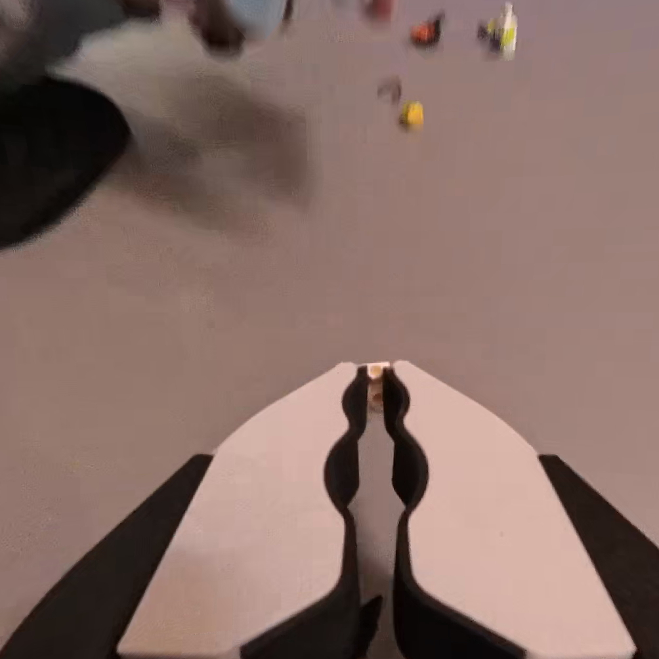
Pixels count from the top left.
Camera-to-pixel x=86, y=501 range?
A) 0.11 m B) 0.38 m C) 0.20 m
C) 0.20 m
Camera-to-pixel x=212, y=23 range?
A) 0.24 m B) 0.06 m C) 0.12 m D) 0.50 m
A) 0.24 m
Camera-to-pixel x=193, y=640 range?
A) 0.06 m B) 0.04 m C) 0.02 m D) 0.01 m
A) 0.06 m
Camera-to-pixel x=433, y=584 range?
A) 0.07 m B) 0.03 m C) 0.01 m D) 0.02 m
A) 0.07 m
Camera-to-pixel x=254, y=373 range?
A) 0.07 m B) 0.23 m C) 0.10 m D) 0.15 m
B) 0.23 m
Camera-to-pixel x=235, y=457 range?
A) 0.16 m B) 0.09 m
B) 0.09 m
